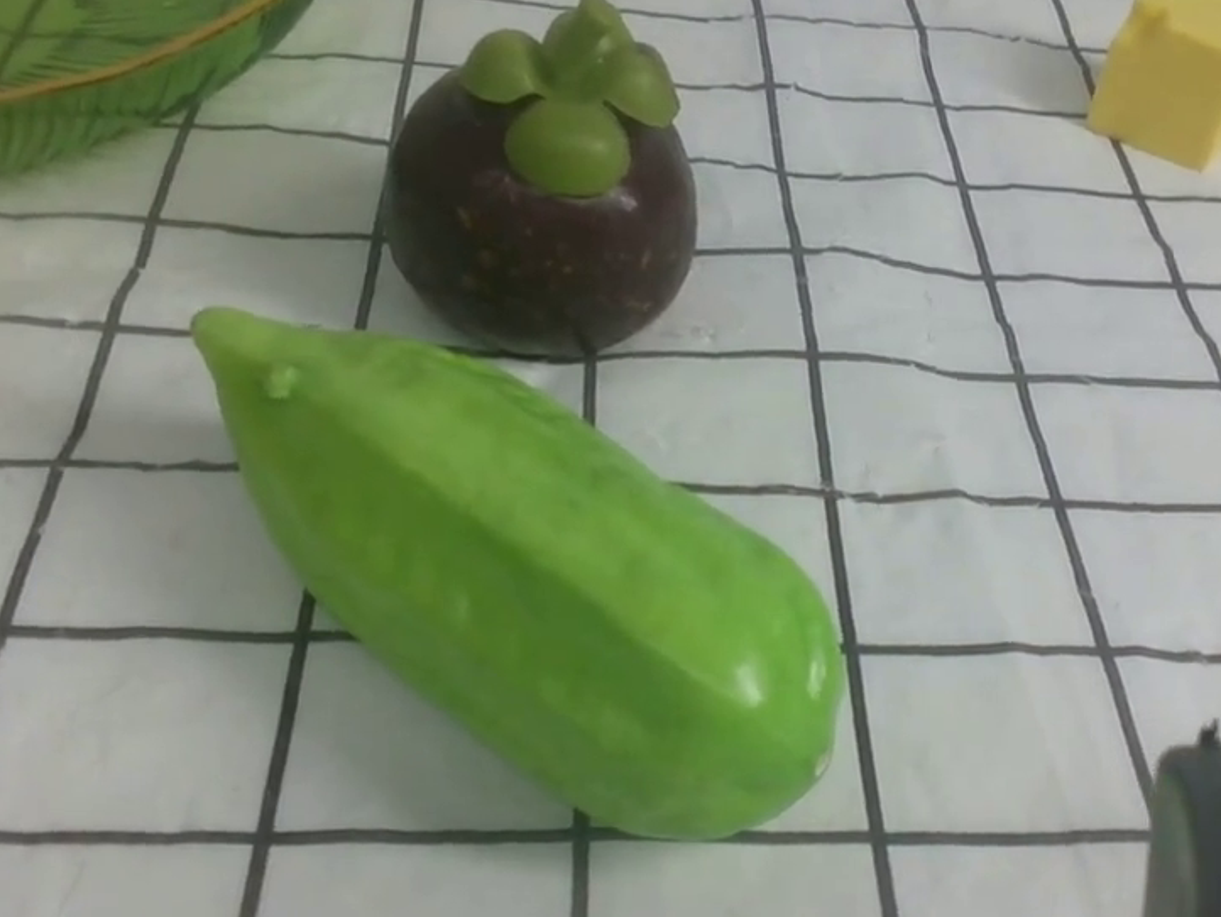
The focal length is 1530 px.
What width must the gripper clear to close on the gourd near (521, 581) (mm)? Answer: 50 millimeters
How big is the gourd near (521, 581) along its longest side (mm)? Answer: 121 millimeters
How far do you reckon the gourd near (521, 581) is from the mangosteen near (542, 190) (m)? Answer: 0.106 meters
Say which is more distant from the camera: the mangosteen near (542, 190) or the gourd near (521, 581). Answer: the mangosteen
